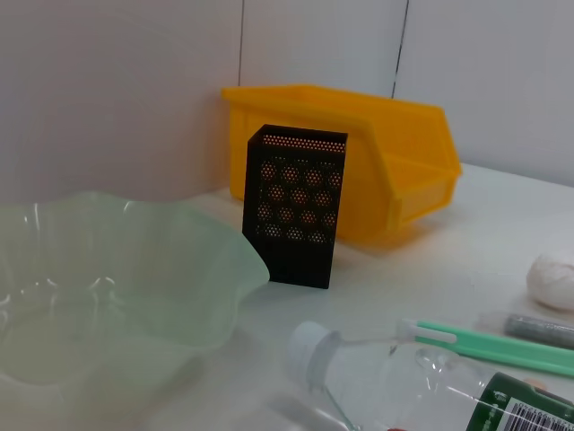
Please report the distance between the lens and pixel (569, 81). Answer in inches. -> Looks like 31 in.
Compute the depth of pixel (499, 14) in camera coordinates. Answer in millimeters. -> Close to 817 mm.
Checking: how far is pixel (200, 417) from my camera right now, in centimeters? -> It's about 29 cm away.
